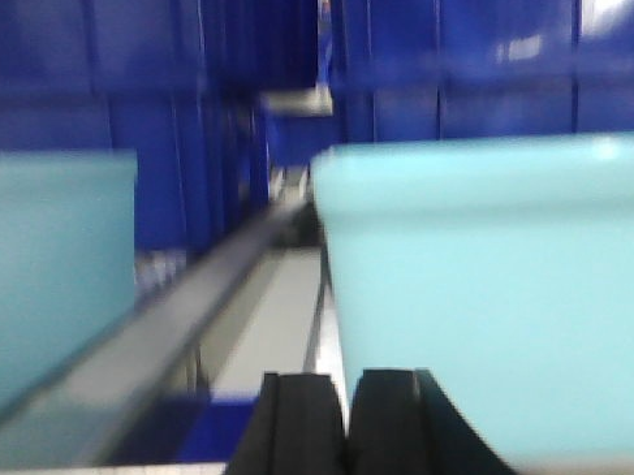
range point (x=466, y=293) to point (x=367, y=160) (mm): 59
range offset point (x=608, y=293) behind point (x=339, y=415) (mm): 125
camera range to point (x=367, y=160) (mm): 226
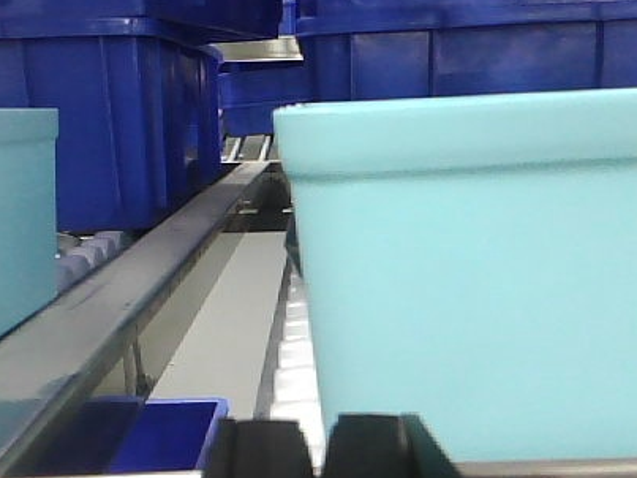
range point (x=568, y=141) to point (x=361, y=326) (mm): 77
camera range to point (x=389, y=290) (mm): 225
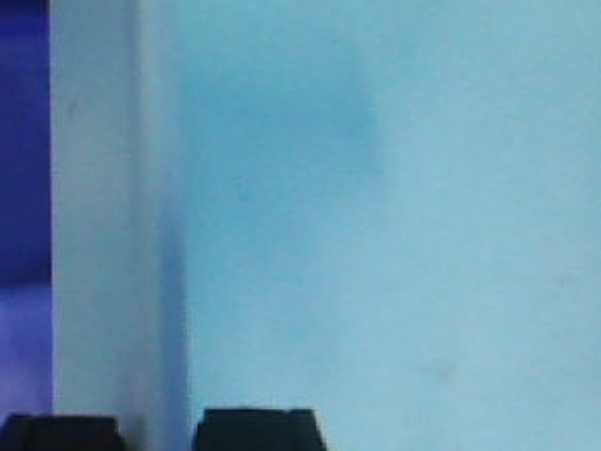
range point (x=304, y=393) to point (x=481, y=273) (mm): 45
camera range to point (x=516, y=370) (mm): 218
